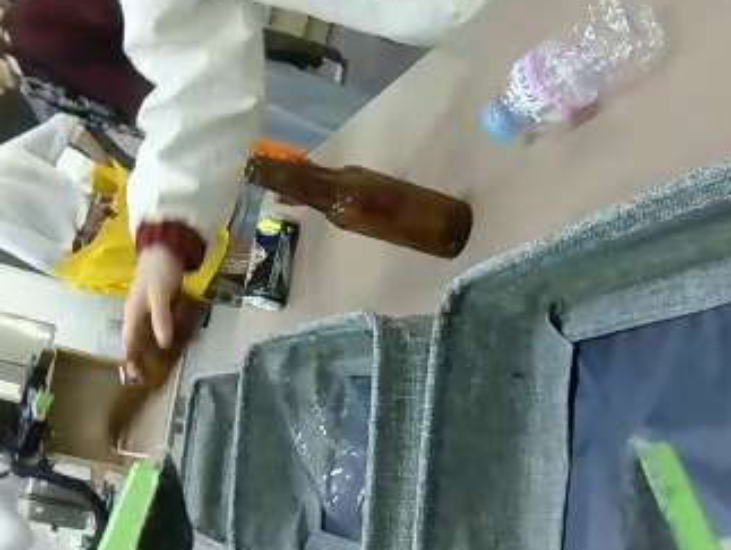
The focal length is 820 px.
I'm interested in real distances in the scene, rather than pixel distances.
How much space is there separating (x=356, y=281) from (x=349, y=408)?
0.164 metres

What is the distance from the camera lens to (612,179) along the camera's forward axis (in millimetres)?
530

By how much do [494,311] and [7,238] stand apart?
2.405m

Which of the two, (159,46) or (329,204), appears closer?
(329,204)

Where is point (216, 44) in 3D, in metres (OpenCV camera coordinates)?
(-0.163, -0.251, 0.862)

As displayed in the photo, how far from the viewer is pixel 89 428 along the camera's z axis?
9.202ft

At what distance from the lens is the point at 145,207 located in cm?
87.9

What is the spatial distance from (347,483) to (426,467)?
279 millimetres

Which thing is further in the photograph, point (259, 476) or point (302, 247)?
point (302, 247)

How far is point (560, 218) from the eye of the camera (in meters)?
0.576

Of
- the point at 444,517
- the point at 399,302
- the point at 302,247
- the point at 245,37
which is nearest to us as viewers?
the point at 444,517

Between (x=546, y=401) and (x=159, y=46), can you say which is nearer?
(x=546, y=401)

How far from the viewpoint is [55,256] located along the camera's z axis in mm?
2632

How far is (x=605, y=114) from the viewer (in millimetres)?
554

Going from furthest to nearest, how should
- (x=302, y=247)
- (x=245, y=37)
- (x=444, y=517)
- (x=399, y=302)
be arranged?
(x=302, y=247) → (x=245, y=37) → (x=399, y=302) → (x=444, y=517)

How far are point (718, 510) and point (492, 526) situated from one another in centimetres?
17.0

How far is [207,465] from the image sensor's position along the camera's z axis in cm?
109.4

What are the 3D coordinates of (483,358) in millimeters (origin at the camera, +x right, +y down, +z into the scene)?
(76, 54, 528)

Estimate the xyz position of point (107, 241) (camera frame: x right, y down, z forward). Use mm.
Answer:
(-873, -112, 2691)

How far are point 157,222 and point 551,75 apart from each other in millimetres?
492

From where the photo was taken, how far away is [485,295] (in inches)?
19.99

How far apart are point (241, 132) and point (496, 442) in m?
0.510

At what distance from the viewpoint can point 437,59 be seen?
0.840 meters
